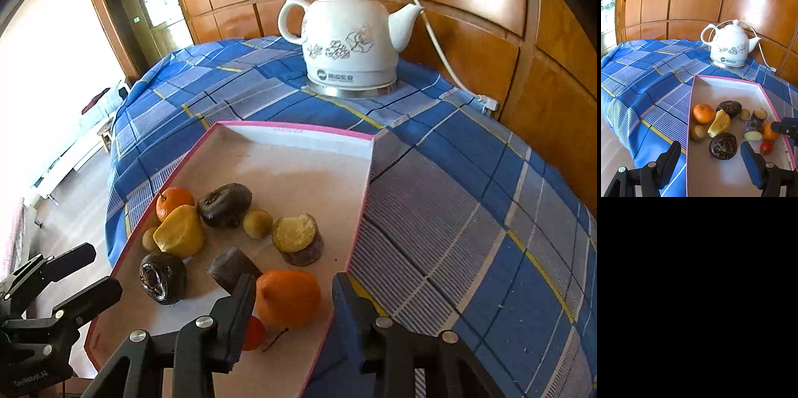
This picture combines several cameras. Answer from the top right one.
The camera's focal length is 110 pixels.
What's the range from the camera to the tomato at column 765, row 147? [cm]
15.0 cm

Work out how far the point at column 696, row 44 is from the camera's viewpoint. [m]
0.616 m

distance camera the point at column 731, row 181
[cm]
12.7 cm

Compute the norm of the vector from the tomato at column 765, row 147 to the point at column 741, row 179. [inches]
2.7 in

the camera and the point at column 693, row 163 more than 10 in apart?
no

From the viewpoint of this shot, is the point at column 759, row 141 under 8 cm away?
no

